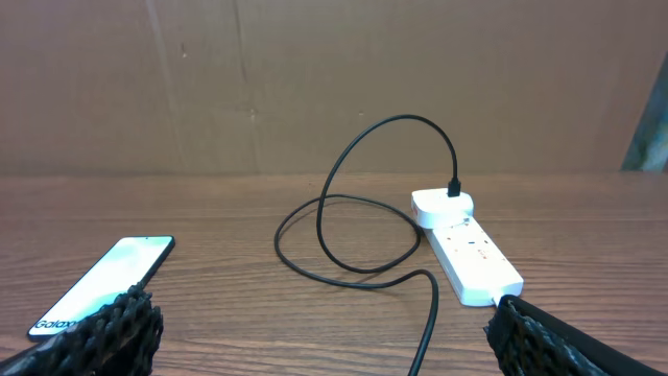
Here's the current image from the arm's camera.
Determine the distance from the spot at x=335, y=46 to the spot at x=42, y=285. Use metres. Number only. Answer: 0.497
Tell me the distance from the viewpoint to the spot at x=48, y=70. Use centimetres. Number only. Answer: 58.2
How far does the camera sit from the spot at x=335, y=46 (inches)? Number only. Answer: 20.9
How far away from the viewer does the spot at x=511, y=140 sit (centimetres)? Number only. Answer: 57.9
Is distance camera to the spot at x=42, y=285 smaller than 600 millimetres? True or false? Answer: True.
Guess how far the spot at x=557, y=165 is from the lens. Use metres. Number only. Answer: 0.594
